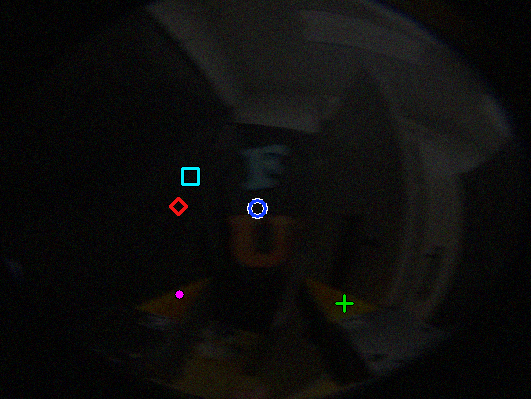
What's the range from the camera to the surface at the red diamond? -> About 30.0 in from the camera.
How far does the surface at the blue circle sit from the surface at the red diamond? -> They're about 15.3 in apart.
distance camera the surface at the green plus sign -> It's roughly 3.5 in from the lens.
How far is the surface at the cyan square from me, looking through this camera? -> Looks like 32.5 in.
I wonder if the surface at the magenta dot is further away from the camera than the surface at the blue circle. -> No.
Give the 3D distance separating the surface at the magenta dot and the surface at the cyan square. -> About 32.3 in apart.
